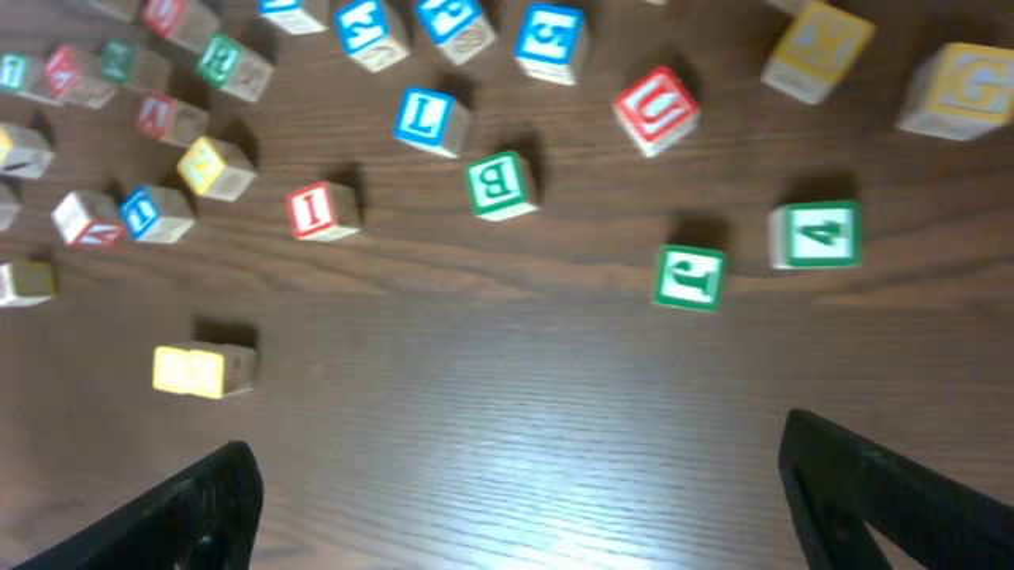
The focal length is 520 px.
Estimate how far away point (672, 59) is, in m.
0.280
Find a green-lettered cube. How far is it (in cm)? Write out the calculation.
Pixel: (691, 266)
Edges: (658, 274), (722, 282)
Size in pixels = sqrt((722 - 658)^2 + (282 - 274)^2) = 64 px
Actual size: about 3.0 cm
Depth = focal length * actual size / size in pixels = 520 * 3.0 / 64 = 24.4 cm
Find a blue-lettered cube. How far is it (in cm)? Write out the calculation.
Pixel: (550, 49)
Edges: (520, 35), (586, 50)
Size in pixels = sqrt((586 - 520)^2 + (50 - 35)^2) = 68 px
Actual size: about 3.7 cm
Depth = focal length * actual size / size in pixels = 520 * 3.7 / 68 = 28.3 cm
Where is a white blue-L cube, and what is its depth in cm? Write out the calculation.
Pixel: (156, 214)
Edges: (157, 187), (157, 243)
Size in pixels = 243 - 187 = 56 px
Actual size: about 4.0 cm
Depth = focal length * actual size / size in pixels = 520 * 4.0 / 56 = 37.1 cm
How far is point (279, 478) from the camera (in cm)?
36.3
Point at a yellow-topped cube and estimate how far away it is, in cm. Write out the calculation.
Pixel: (821, 45)
Edges: (788, 33), (847, 72)
Size in pixels = sqrt((847 - 788)^2 + (72 - 33)^2) = 71 px
Actual size: about 3.2 cm
Depth = focal length * actual size / size in pixels = 520 * 3.2 / 71 = 23.4 cm
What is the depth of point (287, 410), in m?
0.361
